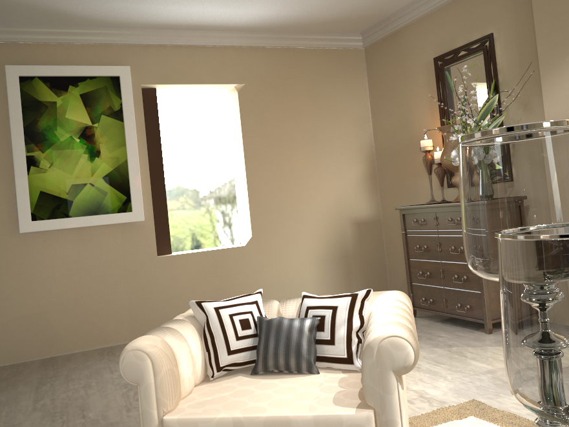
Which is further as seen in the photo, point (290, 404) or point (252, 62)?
point (252, 62)

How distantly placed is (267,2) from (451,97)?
59.9 inches

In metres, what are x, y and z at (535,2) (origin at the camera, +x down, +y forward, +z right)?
(-1.26, 3.41, 1.50)

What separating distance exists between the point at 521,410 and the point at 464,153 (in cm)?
159

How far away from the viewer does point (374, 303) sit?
1.99m

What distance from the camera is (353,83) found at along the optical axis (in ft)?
16.9

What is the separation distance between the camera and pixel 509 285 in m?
0.87

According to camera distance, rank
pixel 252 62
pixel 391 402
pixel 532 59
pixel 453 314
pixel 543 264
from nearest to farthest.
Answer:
pixel 543 264
pixel 391 402
pixel 532 59
pixel 453 314
pixel 252 62

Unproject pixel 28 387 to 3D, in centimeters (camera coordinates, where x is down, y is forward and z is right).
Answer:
(101, 332, -148)

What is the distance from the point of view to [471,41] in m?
4.00

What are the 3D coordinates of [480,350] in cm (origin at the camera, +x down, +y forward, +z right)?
(75, 319, 108)

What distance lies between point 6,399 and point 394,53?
3.79m

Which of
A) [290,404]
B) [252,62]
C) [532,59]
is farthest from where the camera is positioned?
[252,62]

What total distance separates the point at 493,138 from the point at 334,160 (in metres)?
4.01

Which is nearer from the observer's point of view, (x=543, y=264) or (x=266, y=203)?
(x=543, y=264)

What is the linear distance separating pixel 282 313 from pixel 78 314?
2569mm

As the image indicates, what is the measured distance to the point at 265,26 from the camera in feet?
15.1

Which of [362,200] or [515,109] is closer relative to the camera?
[515,109]

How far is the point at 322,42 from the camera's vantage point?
500cm

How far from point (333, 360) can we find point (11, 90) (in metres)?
3.23

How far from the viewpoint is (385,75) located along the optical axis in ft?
16.2

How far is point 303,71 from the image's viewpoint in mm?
4947

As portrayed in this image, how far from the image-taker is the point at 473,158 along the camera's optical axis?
1089 mm
